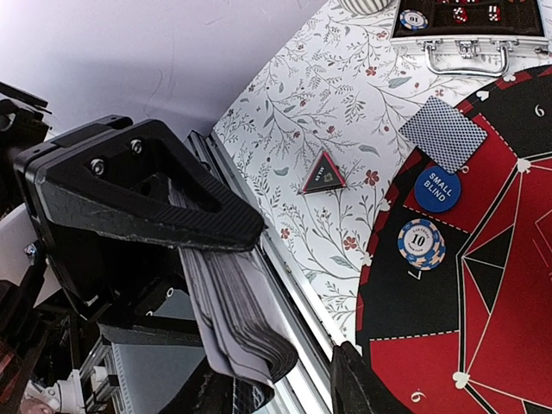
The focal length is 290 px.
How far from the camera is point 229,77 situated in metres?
0.58

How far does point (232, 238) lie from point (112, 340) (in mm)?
99

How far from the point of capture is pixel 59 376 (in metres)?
2.18

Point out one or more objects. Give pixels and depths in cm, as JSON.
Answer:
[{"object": "single card", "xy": [444, 132], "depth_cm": 27.2}]

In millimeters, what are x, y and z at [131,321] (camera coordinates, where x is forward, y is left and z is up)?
(121, 69, -55)

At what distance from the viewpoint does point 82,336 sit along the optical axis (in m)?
2.60

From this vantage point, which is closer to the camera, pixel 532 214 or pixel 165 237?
pixel 165 237

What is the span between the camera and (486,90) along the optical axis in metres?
0.25

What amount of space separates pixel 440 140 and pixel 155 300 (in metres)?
0.30

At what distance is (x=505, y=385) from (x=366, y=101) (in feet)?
1.16

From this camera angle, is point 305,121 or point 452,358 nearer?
point 452,358

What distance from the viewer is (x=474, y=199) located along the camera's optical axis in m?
0.23

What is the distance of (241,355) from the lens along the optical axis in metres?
0.07

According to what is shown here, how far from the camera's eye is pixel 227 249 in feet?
0.30

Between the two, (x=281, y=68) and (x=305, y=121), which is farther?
(x=281, y=68)

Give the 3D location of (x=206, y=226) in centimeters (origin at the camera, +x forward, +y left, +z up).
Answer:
(9.0, 2.2, -0.7)

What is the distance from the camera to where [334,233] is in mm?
328

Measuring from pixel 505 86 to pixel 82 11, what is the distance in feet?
2.13
